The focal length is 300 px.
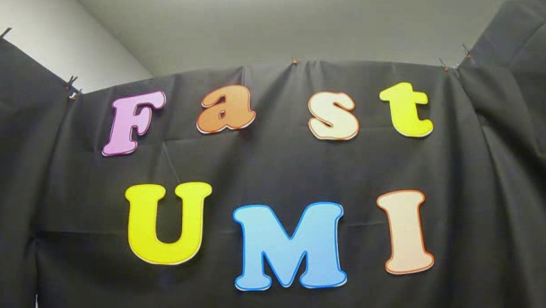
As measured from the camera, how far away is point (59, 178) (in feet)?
3.18

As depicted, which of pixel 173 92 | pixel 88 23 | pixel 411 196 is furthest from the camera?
pixel 88 23

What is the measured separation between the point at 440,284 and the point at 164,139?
3.812 feet

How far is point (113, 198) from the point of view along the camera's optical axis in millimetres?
948

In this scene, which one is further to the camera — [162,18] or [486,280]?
[162,18]

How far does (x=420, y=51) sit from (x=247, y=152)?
1995mm

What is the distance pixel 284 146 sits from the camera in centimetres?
103.6

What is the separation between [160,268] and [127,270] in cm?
13.0

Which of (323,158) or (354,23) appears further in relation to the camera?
(354,23)

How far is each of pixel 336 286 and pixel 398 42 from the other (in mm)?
2193

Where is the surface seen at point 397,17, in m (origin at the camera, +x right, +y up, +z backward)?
(0.929, 1.252, -1.863)

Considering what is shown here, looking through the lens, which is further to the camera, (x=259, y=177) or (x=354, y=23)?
(x=354, y=23)

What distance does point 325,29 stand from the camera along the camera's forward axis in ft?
7.02

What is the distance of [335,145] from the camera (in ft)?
3.33

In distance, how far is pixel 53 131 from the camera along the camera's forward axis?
1.08m

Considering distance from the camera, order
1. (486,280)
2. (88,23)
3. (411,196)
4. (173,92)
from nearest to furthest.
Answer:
(486,280)
(411,196)
(173,92)
(88,23)

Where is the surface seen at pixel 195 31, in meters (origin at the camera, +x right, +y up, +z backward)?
(-0.670, 1.261, -2.306)

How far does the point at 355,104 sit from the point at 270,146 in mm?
388

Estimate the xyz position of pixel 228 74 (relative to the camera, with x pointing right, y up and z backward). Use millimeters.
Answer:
(-195, 407, -1231)

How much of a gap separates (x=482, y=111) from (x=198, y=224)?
1.16 m

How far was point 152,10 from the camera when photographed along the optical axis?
2.04m

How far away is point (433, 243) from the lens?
0.80 meters

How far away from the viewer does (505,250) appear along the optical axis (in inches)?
25.17
